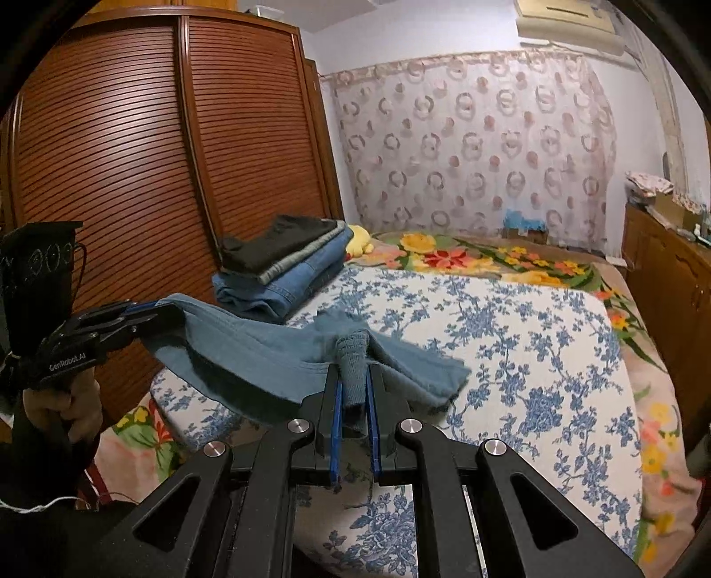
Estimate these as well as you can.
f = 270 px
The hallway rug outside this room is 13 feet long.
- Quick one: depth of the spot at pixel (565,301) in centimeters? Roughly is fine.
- 39 centimeters
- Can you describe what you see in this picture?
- In a bedroom, two black grippers hold a piece of blue-grey clothing over a surface with a blue and white floral cover, with a pile of folded clothes, a wooden wardrobe and a patterned curtain behind.
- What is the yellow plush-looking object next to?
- It is next to the stack of folded clothes.
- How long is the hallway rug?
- The hallway rug is 13 feet long.
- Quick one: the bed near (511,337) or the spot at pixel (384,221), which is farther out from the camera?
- the spot at pixel (384,221)
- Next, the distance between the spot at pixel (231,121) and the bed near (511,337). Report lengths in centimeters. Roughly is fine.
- 111 centimeters
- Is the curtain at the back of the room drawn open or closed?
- The curtain is closed.
